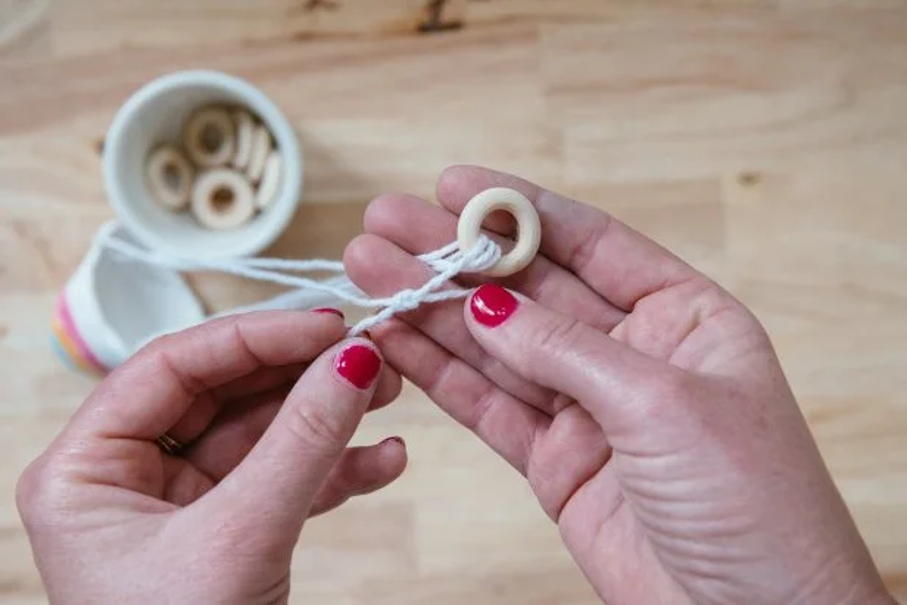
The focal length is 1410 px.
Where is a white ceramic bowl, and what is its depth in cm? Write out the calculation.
Pixel: (165, 125)
Opposite edges: (122, 106), (279, 236)
Apparent span = sqrt((279 - 122)^2 + (236 - 106)^2) = 204 px
True span ≈ 7.2 cm
Distance from the camera = focal length * true span / apparent span = 1410 * 7.2 / 204 = 49.8 cm
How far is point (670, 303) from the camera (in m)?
0.442
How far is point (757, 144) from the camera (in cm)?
54.3
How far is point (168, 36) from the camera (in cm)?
53.9
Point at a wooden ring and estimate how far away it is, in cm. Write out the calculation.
Pixel: (523, 225)
Opposite edges: (473, 197), (532, 258)
Apparent span = sqrt((532 - 473)^2 + (258 - 197)^2) = 85 px
True span ≈ 2.6 cm
Distance from the camera = focal length * true span / apparent span = 1410 * 2.6 / 85 = 43.1 cm
